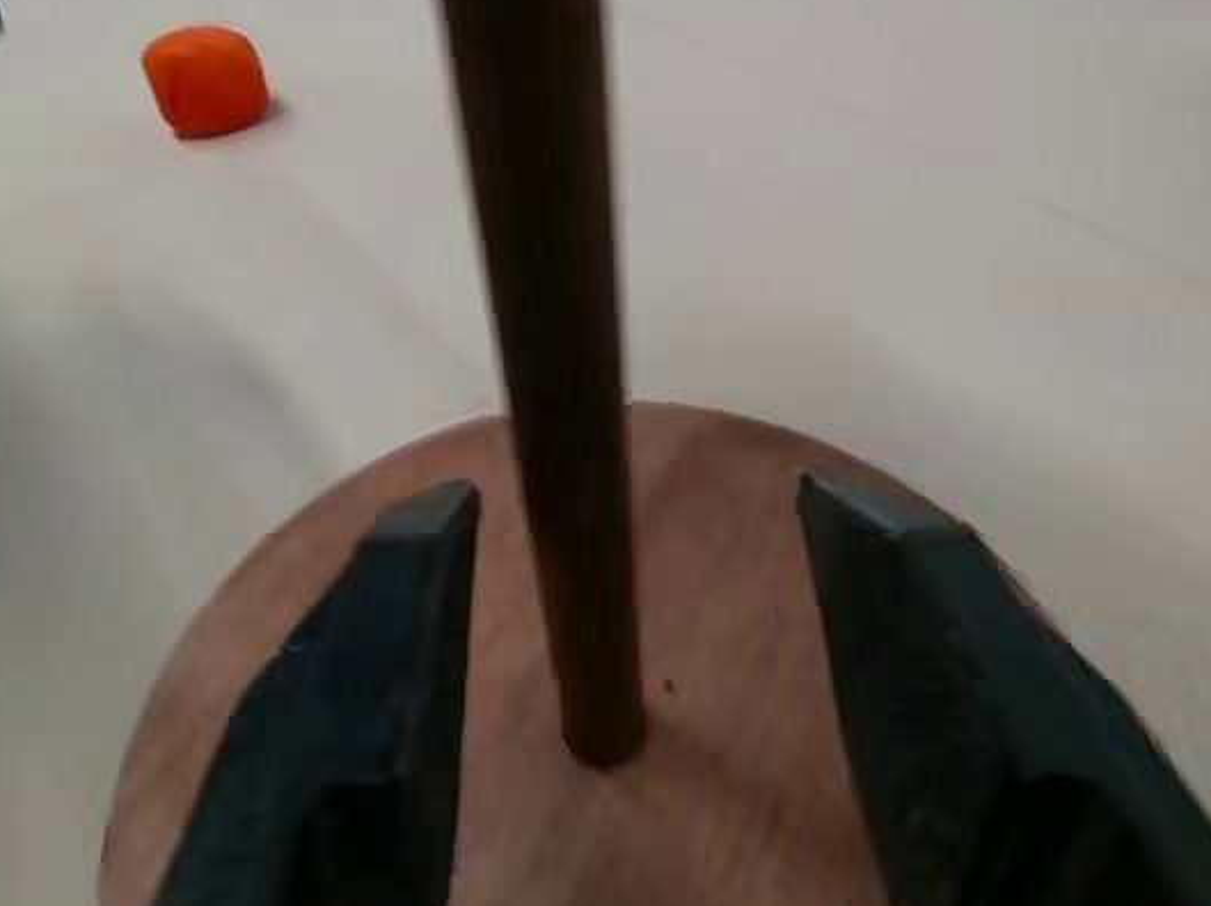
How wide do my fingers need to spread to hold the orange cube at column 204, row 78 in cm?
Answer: approx. 4.1 centimeters
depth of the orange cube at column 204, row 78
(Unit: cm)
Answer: approx. 32.1 centimeters
